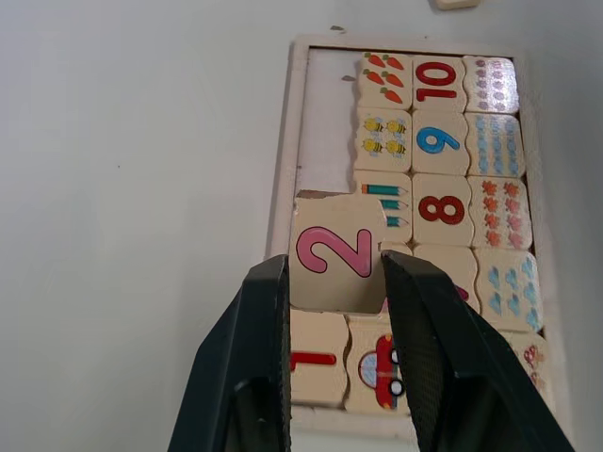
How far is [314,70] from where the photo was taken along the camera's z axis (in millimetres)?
203

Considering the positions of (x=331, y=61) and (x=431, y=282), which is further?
(x=331, y=61)

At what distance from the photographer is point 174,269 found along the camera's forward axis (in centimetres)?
16.9

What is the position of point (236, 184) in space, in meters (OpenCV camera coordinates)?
(-0.032, -0.020, 0.182)

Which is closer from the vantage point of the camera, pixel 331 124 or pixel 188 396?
pixel 188 396

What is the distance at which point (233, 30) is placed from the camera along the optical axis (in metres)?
0.214

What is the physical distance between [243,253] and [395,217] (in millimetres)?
72

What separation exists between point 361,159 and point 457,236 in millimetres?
58

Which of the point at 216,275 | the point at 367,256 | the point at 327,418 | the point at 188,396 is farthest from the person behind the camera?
the point at 216,275

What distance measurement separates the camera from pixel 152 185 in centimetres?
18.3

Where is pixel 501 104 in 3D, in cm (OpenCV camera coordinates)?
(10.4, -6.3, 19.2)

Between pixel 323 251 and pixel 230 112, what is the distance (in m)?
0.125

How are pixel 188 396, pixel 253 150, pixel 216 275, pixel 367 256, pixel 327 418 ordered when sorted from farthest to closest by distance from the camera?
pixel 253 150
pixel 216 275
pixel 327 418
pixel 367 256
pixel 188 396

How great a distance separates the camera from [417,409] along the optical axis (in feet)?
0.247

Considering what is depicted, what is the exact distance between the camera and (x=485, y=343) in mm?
64

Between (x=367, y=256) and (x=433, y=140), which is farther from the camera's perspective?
(x=433, y=140)

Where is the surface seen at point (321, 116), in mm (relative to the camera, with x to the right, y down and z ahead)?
(10, -57, 193)

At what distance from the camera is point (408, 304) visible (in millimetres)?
81

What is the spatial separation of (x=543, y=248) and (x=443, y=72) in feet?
0.341

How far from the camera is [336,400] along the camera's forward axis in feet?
0.491

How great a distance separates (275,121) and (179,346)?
11.8cm

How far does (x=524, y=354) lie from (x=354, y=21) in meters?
0.194

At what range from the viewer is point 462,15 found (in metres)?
0.215
